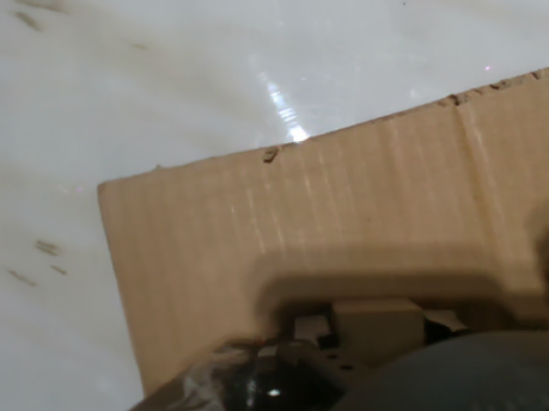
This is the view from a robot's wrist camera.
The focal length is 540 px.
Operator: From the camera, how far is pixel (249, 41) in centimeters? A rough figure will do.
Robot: 23 cm.
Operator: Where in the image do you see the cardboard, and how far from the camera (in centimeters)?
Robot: (367, 192), 22 cm
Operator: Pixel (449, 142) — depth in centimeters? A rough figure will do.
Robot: 22 cm.
